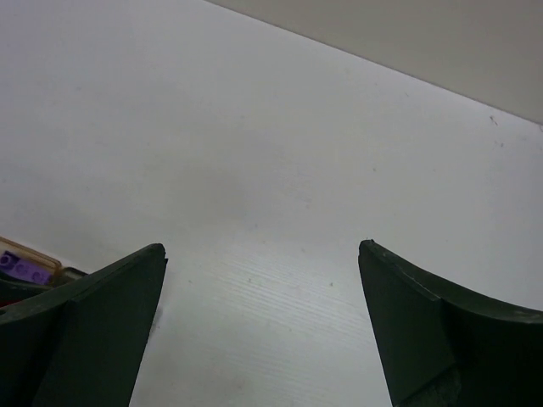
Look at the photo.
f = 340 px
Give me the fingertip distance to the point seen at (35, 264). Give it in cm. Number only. 25.6
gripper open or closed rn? Open
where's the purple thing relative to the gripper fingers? It's next to the left finger, at the left edge of the view.
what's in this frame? A mostly bare, scuffed white surface seen between two dark gripper fingers, with part of a tan-edged item holding something purple at the left edge.
